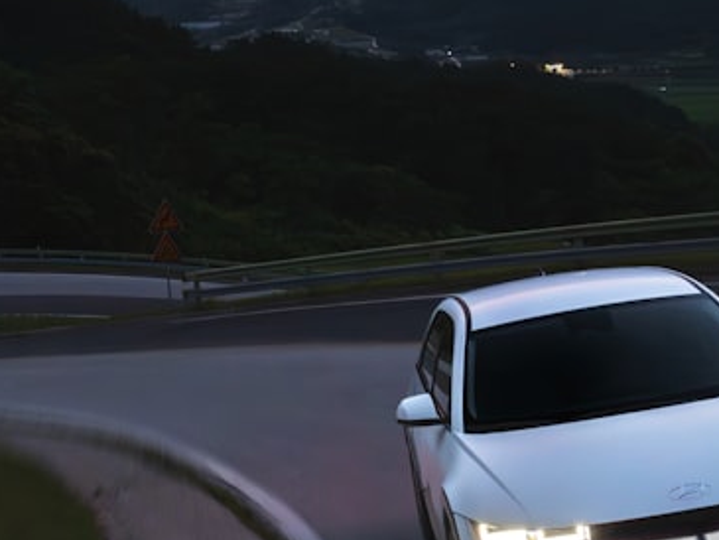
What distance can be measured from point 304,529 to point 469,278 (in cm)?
1721

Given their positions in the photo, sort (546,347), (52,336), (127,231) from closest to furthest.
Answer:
(546,347)
(52,336)
(127,231)

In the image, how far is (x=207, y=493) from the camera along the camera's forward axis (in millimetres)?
11932

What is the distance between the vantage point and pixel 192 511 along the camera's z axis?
11.4 meters

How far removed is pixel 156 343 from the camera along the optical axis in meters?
25.1

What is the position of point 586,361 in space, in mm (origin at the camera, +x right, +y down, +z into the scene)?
(1078, 436, 7474)

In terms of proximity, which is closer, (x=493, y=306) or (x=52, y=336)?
(x=493, y=306)

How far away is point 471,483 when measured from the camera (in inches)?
266

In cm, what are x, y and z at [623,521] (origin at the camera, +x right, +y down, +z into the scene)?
(100, 95, 594)

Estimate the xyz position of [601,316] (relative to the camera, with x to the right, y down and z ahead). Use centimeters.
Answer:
(120, 23, 777)

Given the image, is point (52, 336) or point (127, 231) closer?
point (52, 336)

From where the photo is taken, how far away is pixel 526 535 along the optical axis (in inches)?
242

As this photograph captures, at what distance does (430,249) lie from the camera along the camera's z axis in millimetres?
26651

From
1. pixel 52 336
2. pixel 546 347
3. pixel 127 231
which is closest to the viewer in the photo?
pixel 546 347

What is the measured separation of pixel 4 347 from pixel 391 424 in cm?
1605

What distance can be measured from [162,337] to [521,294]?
58.3 feet

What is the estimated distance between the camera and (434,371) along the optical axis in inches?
353

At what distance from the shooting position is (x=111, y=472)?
1365cm

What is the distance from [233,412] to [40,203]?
2308 inches

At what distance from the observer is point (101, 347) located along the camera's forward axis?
85.2ft

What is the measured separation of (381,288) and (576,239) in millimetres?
3794

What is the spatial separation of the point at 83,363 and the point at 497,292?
51.5ft

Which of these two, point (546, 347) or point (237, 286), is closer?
point (546, 347)
